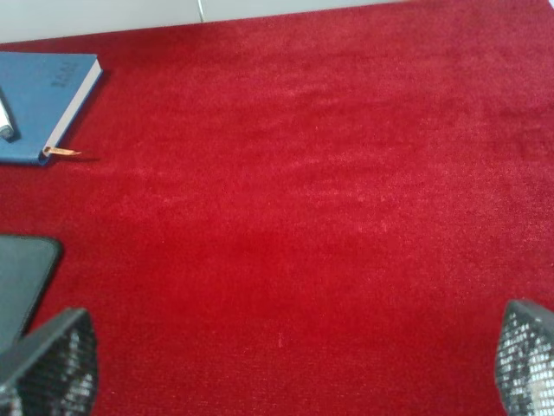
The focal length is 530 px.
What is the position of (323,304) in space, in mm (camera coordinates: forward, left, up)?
(403, -34, -73)

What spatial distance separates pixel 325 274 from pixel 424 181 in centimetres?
13.1

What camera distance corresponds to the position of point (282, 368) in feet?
1.228

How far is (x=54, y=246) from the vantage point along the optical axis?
1.487 ft

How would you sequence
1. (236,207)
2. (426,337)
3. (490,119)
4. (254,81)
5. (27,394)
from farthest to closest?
(254,81)
(490,119)
(236,207)
(426,337)
(27,394)

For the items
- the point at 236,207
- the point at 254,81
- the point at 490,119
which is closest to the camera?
the point at 236,207

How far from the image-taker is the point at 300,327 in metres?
0.392

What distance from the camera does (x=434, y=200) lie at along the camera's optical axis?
0.458 m

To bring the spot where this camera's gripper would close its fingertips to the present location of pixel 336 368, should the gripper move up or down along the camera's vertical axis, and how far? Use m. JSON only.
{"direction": "down", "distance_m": 0.082}

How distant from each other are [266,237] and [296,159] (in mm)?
94

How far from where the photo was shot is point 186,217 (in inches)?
18.32

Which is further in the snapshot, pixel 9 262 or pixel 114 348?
pixel 9 262

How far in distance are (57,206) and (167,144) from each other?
11.8cm

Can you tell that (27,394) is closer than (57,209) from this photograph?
Yes

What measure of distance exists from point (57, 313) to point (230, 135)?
22.8cm

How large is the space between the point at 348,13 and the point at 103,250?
0.411 m

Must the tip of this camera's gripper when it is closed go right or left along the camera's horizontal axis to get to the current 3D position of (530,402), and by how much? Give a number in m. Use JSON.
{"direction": "right", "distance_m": 0.051}

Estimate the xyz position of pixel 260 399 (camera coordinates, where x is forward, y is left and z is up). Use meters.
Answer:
(0.362, 0.013, -0.130)

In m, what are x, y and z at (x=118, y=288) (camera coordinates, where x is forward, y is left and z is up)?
(0.426, 0.129, -0.064)

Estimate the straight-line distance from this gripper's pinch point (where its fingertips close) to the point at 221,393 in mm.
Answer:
268

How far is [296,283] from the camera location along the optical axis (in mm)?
416

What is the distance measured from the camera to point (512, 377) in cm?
12.2

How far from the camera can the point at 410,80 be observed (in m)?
0.561

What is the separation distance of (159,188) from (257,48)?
22.7 centimetres

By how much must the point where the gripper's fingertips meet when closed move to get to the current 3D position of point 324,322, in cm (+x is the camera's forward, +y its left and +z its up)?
(27.3, -3.1, -5.5)

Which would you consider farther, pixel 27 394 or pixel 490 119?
pixel 490 119

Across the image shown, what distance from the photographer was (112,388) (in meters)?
0.375
